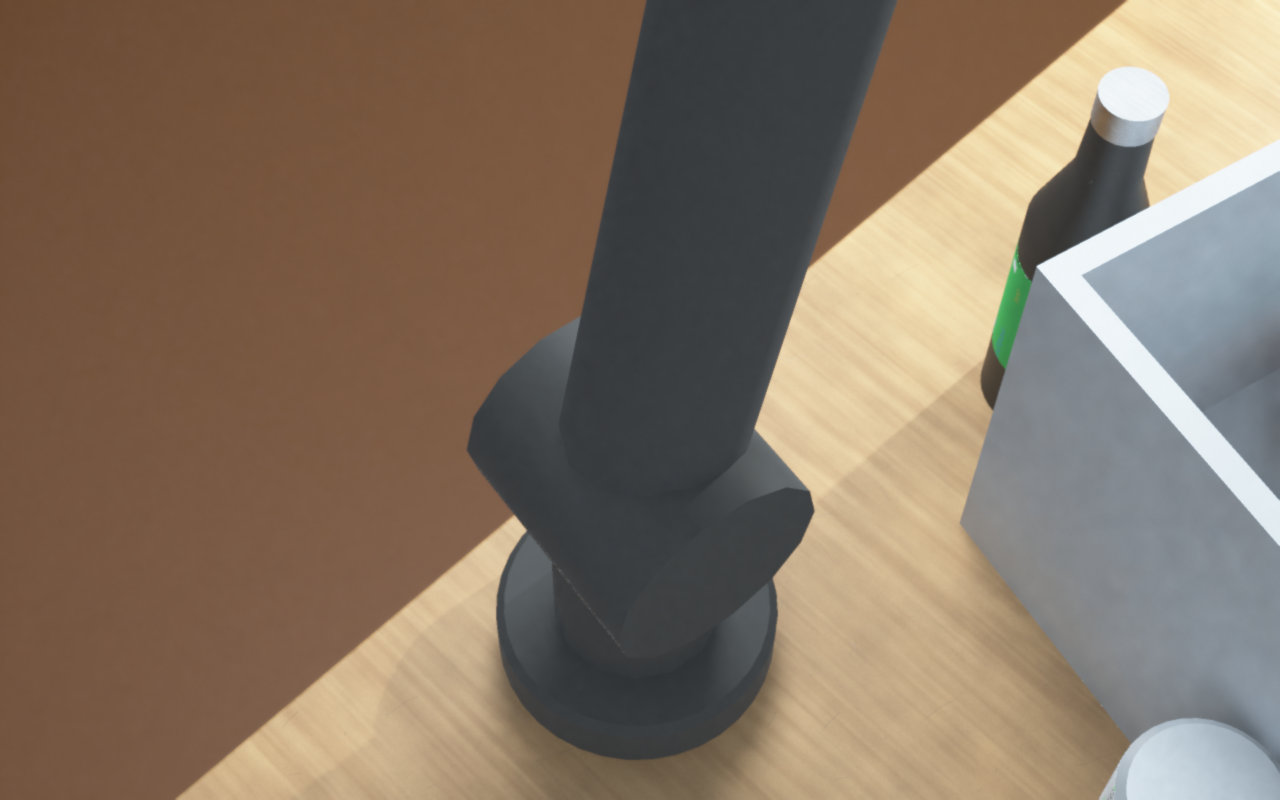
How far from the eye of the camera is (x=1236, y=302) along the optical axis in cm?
94.8

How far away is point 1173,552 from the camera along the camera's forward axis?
83.2 centimetres

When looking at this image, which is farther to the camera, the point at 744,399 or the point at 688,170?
the point at 744,399

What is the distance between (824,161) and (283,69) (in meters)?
1.69

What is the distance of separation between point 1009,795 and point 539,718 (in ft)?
0.72

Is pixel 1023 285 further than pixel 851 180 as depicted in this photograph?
No

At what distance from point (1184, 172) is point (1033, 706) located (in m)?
0.34

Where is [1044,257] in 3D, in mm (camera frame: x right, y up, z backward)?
(186, 66, -929)

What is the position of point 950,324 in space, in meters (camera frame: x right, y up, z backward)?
(0.165, 0.040, -1.076)

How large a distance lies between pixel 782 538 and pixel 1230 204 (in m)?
0.24

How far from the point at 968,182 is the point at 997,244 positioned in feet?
0.15

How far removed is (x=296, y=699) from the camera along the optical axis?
0.96 m

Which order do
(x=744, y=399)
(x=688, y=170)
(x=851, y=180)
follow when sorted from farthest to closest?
(x=851, y=180) → (x=744, y=399) → (x=688, y=170)

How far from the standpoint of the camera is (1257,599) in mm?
790

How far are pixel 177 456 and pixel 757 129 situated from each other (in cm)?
145.4

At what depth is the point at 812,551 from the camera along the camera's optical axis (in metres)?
1.00

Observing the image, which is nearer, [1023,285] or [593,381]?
[593,381]

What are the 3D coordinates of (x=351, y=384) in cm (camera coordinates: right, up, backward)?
(-29.2, 1.6, -204.4)

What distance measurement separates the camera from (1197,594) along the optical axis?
83.0 cm

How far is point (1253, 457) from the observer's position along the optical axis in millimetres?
1031

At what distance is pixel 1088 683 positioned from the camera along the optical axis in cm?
96.3

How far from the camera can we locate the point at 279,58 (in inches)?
89.44

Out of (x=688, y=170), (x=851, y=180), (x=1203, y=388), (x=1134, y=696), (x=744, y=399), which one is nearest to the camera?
(x=688, y=170)
